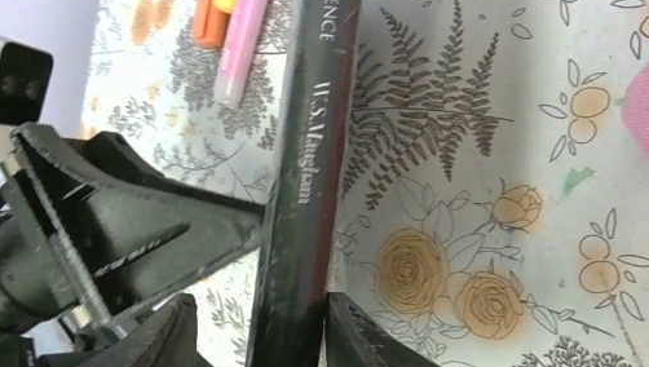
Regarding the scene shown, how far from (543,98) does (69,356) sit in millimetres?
393

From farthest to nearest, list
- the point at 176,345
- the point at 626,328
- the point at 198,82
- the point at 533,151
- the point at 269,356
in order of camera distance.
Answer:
the point at 198,82 → the point at 533,151 → the point at 626,328 → the point at 269,356 → the point at 176,345

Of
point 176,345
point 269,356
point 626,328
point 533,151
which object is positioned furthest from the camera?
point 533,151

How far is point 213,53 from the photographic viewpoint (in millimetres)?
398

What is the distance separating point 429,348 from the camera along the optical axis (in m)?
0.242

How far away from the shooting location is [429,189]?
0.829ft

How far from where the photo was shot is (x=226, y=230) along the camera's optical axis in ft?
0.789

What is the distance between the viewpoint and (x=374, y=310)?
0.266 m

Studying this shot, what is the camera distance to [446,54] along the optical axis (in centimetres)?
25.6

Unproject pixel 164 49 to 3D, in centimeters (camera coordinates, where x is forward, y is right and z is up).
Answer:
(45.7, -13.1, 10.9)

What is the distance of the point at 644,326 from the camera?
18.7cm

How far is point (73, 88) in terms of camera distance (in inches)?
26.27

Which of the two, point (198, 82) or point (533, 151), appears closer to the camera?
point (533, 151)

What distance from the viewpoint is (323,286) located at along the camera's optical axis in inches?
5.32

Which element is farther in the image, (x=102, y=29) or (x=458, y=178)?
(x=102, y=29)

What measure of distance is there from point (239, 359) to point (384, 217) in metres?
0.140

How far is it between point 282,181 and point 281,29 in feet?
0.743

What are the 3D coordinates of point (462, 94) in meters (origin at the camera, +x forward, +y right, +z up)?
(0.248, 0.057, 0.037)

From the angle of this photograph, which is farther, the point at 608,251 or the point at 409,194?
the point at 409,194

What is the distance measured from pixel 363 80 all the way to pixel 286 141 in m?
0.157

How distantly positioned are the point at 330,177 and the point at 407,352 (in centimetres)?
5.0

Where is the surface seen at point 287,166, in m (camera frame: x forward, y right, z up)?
(0.138, -0.009, 0.004)

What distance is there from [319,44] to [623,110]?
115mm
